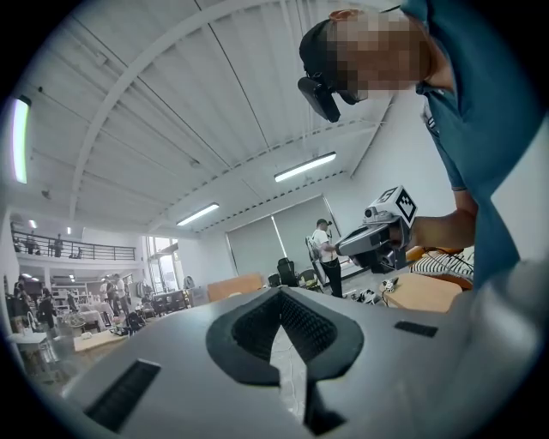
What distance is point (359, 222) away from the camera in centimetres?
342.6

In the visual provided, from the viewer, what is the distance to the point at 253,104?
1183 millimetres

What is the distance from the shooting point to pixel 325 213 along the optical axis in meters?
3.77

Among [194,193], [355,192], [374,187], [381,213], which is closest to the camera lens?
[381,213]

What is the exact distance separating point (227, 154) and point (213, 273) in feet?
13.04

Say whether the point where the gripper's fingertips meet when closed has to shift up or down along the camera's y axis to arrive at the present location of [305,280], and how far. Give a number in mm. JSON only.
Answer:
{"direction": "down", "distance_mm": 1469}

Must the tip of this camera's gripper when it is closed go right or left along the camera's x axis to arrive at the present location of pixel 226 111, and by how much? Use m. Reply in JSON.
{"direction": "left", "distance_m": 0.576}

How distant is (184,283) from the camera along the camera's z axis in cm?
354.4

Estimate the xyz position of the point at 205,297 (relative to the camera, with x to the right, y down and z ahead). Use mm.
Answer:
(-2473, 2716, 3833)

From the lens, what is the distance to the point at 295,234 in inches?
153.38

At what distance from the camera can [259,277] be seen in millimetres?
3701

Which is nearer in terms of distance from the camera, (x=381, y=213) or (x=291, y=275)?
(x=381, y=213)

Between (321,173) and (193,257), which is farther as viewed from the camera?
(193,257)

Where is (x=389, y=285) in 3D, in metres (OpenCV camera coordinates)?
(1.228, 0.703, 1.037)

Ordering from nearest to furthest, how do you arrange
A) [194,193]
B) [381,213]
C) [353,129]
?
[381,213] < [353,129] < [194,193]

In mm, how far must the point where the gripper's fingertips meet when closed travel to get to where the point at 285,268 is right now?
3609

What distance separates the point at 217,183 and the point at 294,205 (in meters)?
2.42

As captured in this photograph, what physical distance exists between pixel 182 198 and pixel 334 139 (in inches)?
122.56

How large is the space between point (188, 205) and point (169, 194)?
1.796 feet

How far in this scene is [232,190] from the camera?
2.80m

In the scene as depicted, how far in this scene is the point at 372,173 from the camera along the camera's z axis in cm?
260.6

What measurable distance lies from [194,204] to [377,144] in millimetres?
4236

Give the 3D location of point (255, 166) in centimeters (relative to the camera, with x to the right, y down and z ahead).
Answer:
(-34.4, -89.3, 205.5)

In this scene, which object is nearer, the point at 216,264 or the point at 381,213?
the point at 381,213

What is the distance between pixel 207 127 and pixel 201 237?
13.424 ft

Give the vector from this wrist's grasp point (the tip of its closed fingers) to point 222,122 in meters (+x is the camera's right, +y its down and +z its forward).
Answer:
(-0.649, -1.237, 1.167)

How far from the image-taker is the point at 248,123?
4.621 ft
